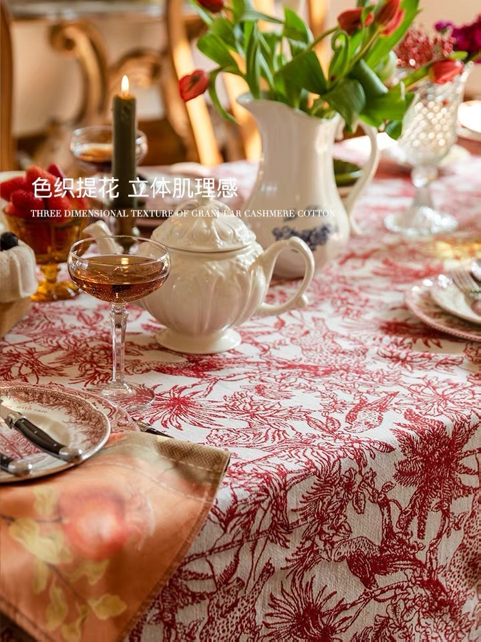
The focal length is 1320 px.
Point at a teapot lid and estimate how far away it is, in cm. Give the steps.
Position in the image: (204, 228)
Edges: (155, 229), (254, 233)
Apparent size = √((254 - 155)² + (233 - 229)²) = 99 px
True size ≈ 10.6 cm
Depth = focal length × true size / apparent size = 1320 × 10.6 / 99 = 141.3 cm
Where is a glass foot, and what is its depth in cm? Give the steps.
Position in the image: (420, 222)
Edges: (384, 222), (457, 222)
Apparent size = 457 - 384 = 73 px
True size ≈ 10.4 cm
Depth = focal length × true size / apparent size = 1320 × 10.4 / 73 = 188.1 cm
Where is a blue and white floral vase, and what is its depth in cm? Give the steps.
Position in the image: (300, 184)
Edges: (289, 107), (316, 267)
Apparent size = √((316 - 289)² + (267 - 107)²) = 162 px
True size ≈ 20.0 cm
Depth = focal length × true size / apparent size = 1320 × 20.0 / 162 = 163.0 cm
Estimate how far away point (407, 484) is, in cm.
128.3
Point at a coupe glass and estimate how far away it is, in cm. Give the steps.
Position in the image: (119, 291)
Edges: (115, 236), (127, 408)
Apparent size = √((127 - 115)² + (408 - 236)²) = 172 px
True size ≈ 17.1 cm
Depth = focal length × true size / apparent size = 1320 × 17.1 / 172 = 131.2 cm
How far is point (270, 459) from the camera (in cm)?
122.9
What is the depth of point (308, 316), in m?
1.553
